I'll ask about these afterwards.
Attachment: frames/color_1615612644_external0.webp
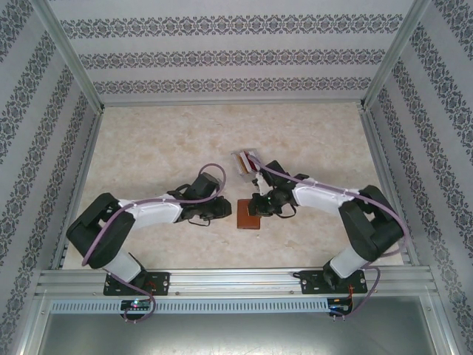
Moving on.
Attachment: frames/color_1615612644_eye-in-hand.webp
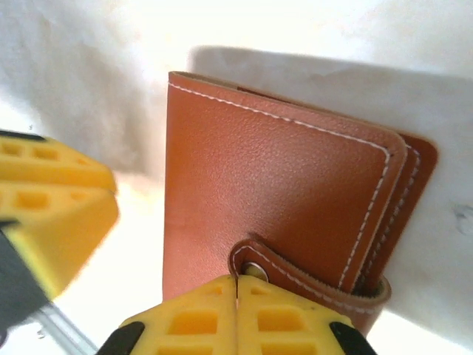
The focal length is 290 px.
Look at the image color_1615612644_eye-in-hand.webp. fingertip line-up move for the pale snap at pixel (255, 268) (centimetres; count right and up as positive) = (0.5, 0.7)
